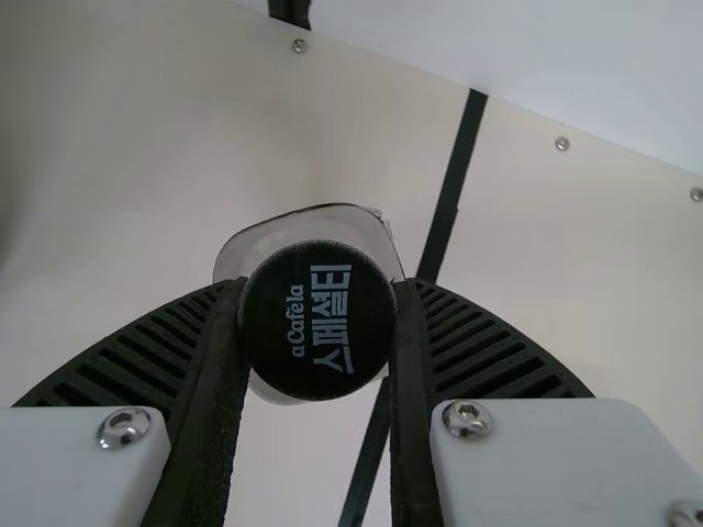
Confirm or deny: the black cap is wider than 2 cm. Reply YES or NO. YES
Say the depth of the black cap. [cm] Number only. 10
